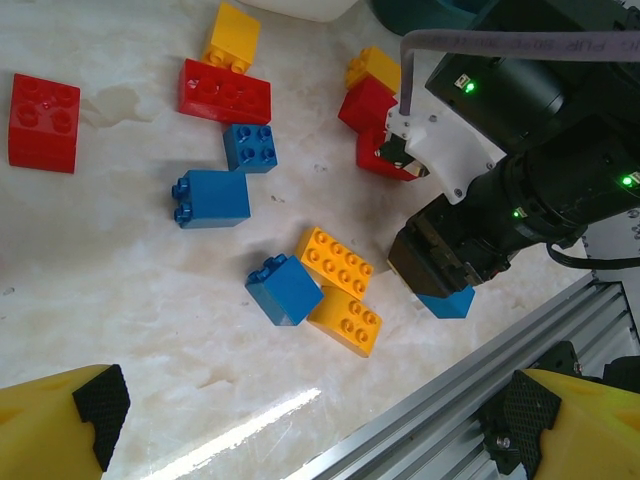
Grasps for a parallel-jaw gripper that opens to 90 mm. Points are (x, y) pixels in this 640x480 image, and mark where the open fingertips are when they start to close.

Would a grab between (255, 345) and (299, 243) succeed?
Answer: Yes

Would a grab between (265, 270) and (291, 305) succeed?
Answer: No

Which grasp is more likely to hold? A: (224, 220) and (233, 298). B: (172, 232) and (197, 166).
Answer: B

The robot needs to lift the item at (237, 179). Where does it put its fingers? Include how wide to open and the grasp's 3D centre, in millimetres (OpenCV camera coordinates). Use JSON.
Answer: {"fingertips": [[201, 166], [209, 243]], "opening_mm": 55, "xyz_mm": [-74, -27, 271]}

